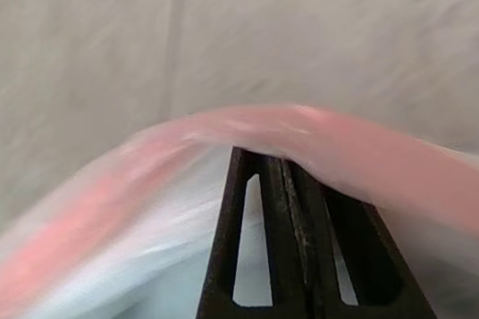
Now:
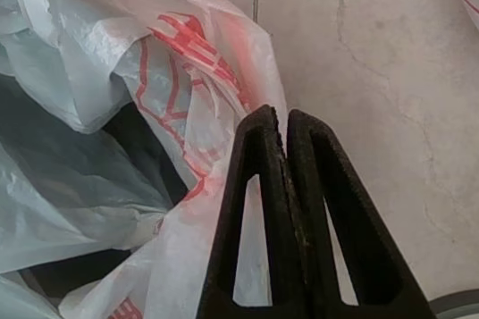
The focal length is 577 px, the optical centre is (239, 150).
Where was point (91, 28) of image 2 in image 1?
out of view
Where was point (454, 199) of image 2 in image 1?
out of view
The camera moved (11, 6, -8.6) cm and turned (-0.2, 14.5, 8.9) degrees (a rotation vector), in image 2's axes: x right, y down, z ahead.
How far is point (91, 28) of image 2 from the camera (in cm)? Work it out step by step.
Same point in image 1: out of view, so can't triangulate
Depth by eye ≈ 18.2 cm
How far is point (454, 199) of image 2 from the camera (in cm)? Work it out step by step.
Same point in image 1: out of view, so can't triangulate
Depth by eye ≈ 44.4 cm
